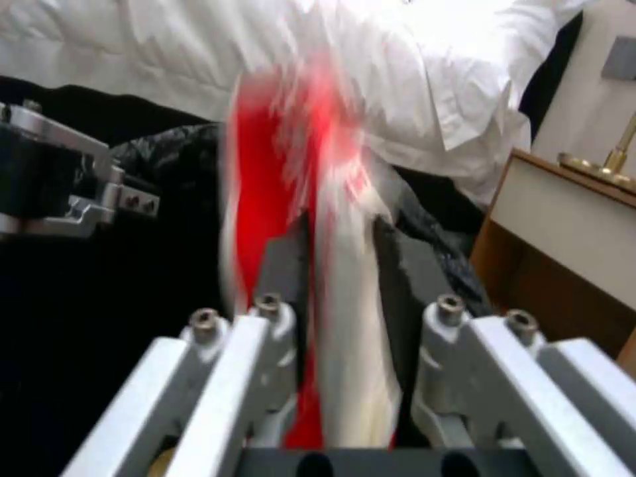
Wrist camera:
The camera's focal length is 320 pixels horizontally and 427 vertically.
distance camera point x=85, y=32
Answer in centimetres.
41.8
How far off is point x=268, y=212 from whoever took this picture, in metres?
0.135
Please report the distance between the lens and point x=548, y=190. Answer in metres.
0.822
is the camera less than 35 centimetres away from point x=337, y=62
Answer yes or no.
No
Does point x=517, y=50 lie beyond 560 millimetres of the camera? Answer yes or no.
Yes
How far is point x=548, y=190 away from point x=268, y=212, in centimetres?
92.2
